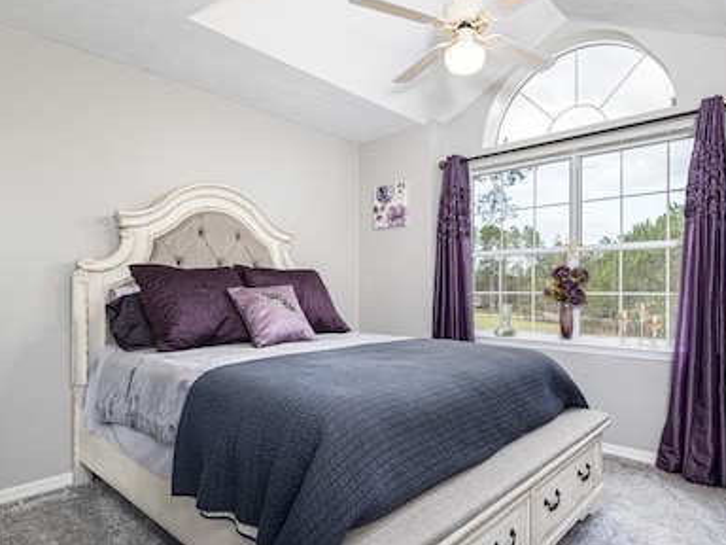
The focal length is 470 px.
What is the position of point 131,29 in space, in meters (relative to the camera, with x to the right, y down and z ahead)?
(-1.21, -1.28, 2.60)

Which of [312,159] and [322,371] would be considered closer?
[322,371]

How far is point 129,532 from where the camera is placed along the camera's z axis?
81.9 inches

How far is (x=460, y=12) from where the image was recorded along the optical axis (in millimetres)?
2038

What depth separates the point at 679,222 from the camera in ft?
9.24

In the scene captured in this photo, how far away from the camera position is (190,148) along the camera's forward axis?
326 centimetres

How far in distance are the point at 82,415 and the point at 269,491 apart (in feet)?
6.18

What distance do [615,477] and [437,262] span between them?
75.3 inches

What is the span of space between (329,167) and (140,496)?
292 centimetres

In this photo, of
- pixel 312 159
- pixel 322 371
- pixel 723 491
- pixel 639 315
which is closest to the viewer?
pixel 322 371

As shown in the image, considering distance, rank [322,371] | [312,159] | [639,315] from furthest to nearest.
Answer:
1. [312,159]
2. [639,315]
3. [322,371]

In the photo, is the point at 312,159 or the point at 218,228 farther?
the point at 312,159

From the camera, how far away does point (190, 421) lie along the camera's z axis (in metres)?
1.67

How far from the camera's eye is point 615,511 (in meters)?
2.15

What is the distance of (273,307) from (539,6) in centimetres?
261

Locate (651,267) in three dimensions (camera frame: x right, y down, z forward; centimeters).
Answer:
(187, -3, 293)

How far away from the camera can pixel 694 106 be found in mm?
2649

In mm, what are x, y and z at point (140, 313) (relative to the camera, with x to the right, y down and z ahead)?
(-1161, 219, 2561)

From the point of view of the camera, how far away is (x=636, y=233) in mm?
2985

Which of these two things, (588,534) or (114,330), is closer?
(588,534)

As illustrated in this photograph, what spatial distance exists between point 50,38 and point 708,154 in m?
3.66

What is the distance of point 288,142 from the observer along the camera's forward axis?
3857 millimetres

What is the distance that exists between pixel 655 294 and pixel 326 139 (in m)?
2.84
